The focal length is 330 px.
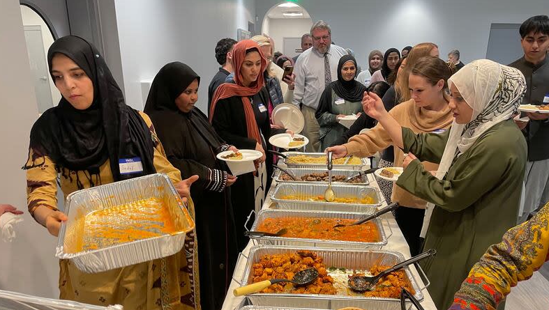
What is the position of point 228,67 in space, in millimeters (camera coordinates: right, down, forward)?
(-426, -815, 3061)

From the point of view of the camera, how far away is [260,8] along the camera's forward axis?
8380 mm

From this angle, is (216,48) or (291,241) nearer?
(291,241)

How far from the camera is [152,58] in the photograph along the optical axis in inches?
103

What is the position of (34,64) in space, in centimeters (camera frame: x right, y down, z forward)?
(-139, -52, 192)

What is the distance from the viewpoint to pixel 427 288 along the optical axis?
1.32 m

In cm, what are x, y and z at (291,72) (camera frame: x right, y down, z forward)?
(20, -99, 394)

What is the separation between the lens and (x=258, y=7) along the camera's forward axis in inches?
330

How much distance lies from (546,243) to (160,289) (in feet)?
4.05

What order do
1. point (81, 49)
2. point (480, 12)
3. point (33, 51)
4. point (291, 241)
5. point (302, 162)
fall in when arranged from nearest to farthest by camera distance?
1. point (81, 49)
2. point (291, 241)
3. point (33, 51)
4. point (302, 162)
5. point (480, 12)

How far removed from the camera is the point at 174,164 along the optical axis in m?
1.68

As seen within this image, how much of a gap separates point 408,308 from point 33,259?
5.31ft

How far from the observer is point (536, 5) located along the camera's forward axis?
7337 millimetres

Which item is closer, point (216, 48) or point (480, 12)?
point (216, 48)

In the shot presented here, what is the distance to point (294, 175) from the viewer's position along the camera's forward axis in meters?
2.22

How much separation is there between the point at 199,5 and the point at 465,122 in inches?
132

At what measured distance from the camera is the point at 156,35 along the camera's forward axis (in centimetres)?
268

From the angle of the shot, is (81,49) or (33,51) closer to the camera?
(81,49)

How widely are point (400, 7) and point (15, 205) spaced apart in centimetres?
829

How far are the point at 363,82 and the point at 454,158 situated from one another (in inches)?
181

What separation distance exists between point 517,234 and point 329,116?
2.40 metres

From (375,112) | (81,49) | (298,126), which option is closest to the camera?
(81,49)

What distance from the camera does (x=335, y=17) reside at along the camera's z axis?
26.0ft
